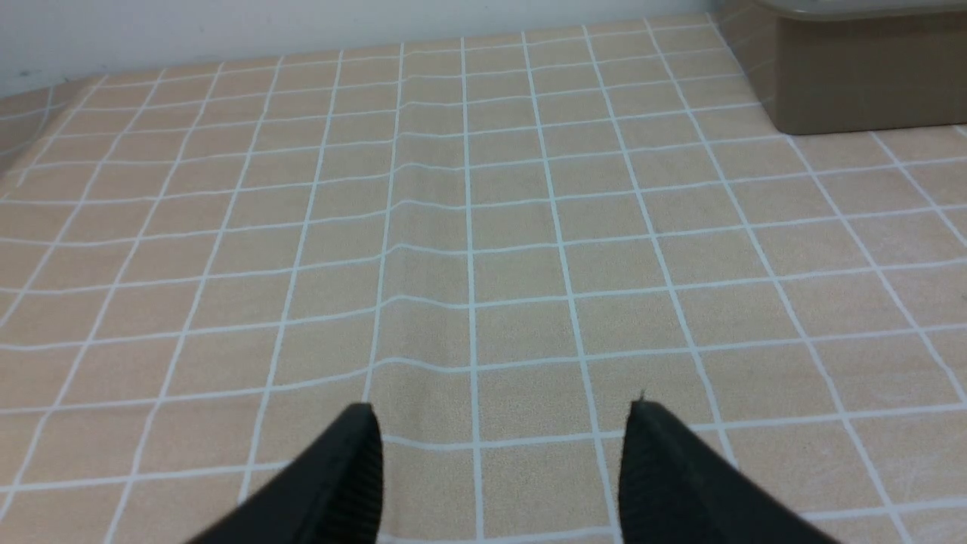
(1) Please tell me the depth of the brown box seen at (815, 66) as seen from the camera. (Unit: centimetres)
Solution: around 35.3 cm
